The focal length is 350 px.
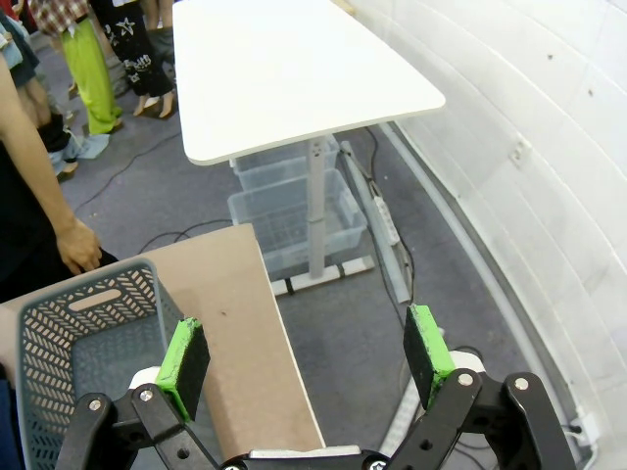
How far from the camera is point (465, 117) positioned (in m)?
1.349

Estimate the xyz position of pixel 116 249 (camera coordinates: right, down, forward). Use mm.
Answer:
(-999, 32, 1625)

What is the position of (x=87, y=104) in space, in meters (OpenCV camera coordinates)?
(-1.460, -0.897, 1.868)

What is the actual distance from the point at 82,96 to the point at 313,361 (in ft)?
6.825

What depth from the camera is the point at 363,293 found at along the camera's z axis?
4.792 ft

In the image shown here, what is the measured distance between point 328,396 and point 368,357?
214 millimetres

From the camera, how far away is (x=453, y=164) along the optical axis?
156.1cm

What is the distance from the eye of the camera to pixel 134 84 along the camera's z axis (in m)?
2.043

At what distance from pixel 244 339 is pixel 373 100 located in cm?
56.5

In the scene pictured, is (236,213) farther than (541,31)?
Yes

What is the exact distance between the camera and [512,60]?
0.964m

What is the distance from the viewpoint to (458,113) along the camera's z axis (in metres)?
1.381

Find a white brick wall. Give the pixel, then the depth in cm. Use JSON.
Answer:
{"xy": [549, 147], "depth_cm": 95.9}

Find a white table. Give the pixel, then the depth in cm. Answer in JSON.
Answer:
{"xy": [295, 69], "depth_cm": 81.8}

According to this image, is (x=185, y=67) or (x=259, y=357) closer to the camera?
(x=259, y=357)

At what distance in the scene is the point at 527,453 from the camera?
66 mm

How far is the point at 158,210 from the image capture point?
1.759 meters

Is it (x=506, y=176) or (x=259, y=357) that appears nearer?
(x=259, y=357)

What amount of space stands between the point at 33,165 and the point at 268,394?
0.606 m
